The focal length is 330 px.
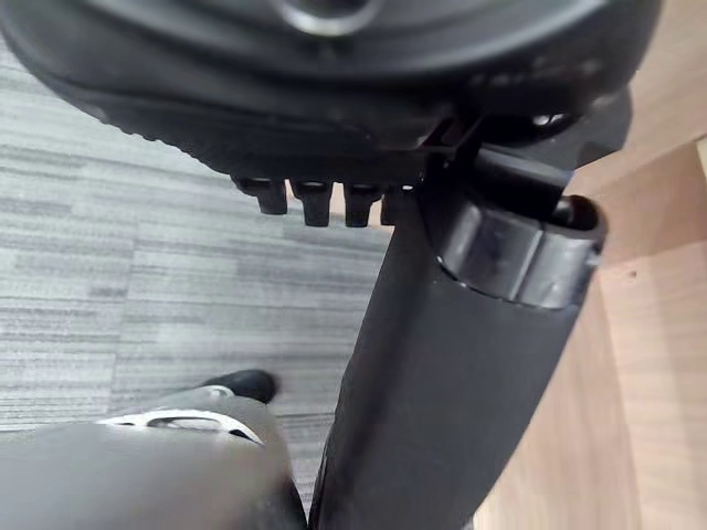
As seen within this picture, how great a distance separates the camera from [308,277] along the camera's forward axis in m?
0.62

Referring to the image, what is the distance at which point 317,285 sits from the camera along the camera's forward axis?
0.62 meters

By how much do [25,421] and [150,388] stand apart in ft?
0.51

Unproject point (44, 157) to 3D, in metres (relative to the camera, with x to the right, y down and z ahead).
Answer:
(-0.518, -0.200, 0.527)

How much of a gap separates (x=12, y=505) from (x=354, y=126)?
0.10m

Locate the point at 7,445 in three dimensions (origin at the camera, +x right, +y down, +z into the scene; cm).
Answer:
(-10.0, 4.6, 8.9)

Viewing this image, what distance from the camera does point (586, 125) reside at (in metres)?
0.06

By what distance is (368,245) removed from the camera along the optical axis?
2.218 feet

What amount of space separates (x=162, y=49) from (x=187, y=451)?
0.09 meters

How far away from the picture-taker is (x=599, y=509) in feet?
2.05

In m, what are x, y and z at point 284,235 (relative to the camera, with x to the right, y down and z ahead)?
(-0.155, -0.087, 0.624)

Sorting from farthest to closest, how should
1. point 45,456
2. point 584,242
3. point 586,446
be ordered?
point 586,446
point 45,456
point 584,242

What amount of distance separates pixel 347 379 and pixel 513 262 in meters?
0.04

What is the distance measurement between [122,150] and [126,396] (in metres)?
0.41

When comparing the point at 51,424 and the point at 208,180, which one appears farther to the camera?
the point at 208,180

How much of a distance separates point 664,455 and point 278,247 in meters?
0.83

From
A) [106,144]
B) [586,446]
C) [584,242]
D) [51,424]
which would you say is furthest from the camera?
[586,446]

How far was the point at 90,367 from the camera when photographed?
48.1cm

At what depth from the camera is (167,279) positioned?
542 millimetres

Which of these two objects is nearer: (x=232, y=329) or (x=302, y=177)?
(x=302, y=177)

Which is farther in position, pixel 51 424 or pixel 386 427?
pixel 51 424

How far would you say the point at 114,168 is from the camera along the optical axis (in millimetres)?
557

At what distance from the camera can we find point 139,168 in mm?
570
